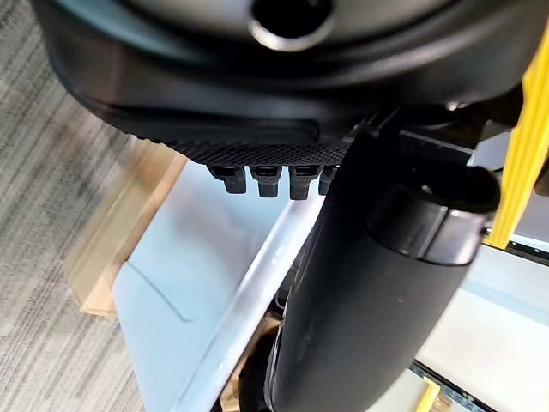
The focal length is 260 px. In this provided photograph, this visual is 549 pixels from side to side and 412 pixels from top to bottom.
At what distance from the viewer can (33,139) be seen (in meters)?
0.42

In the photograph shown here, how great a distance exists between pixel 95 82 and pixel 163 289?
1.184 ft

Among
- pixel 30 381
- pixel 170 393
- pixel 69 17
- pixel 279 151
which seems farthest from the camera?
pixel 30 381

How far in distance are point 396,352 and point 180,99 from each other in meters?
0.08

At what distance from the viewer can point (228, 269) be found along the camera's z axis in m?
0.30

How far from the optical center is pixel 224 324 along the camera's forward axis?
0.884 ft

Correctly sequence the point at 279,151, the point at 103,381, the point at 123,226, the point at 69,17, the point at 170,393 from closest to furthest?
the point at 69,17, the point at 279,151, the point at 170,393, the point at 123,226, the point at 103,381

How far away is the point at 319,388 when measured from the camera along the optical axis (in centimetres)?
8.4

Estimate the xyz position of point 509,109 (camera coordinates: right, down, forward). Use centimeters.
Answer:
(4.6, -2.2, 5.3)

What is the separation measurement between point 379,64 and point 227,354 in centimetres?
26.8

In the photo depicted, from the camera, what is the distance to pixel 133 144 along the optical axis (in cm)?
52.1

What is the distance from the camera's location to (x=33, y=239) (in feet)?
1.53

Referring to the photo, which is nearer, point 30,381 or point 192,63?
point 192,63

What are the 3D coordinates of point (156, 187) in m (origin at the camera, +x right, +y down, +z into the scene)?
(-0.232, -0.052, 0.463)

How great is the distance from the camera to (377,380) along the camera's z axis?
7.8 cm

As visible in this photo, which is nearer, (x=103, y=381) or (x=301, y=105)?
(x=301, y=105)

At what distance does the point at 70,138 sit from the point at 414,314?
0.59 meters

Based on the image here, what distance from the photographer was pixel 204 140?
66 mm

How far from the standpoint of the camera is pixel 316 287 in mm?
74

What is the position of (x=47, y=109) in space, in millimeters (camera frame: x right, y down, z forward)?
(-394, -177, 423)

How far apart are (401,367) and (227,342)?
0.22 metres

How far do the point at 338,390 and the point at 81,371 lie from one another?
804mm

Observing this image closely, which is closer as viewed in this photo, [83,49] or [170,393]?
[83,49]
